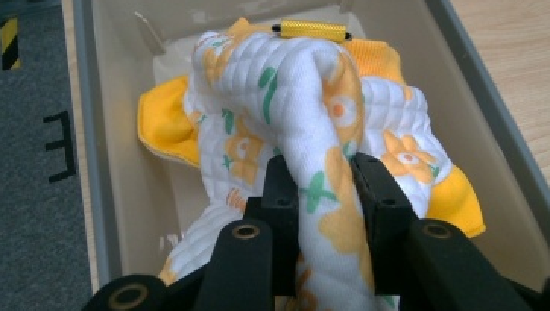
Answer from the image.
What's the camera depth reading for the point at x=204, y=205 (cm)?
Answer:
22.9
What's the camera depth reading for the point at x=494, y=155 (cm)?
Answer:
15.9
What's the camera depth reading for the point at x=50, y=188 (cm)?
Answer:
86.1
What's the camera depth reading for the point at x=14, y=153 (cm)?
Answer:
89.4
